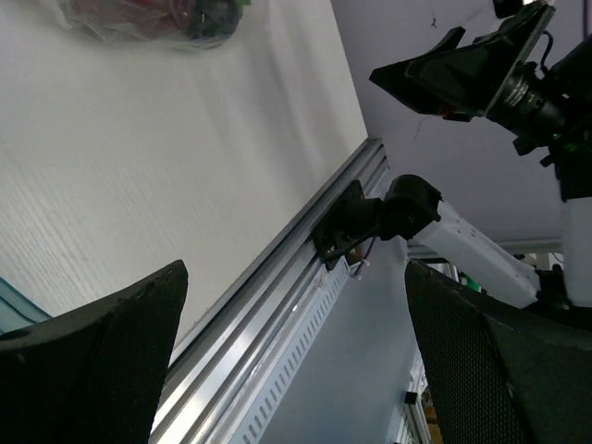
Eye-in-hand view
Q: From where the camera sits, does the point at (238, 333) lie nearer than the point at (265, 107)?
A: Yes.
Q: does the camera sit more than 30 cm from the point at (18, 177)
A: No.
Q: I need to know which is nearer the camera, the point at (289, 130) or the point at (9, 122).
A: The point at (9, 122).
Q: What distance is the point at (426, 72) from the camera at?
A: 31.7 cm.
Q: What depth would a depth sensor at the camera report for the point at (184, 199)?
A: 33.1 cm.
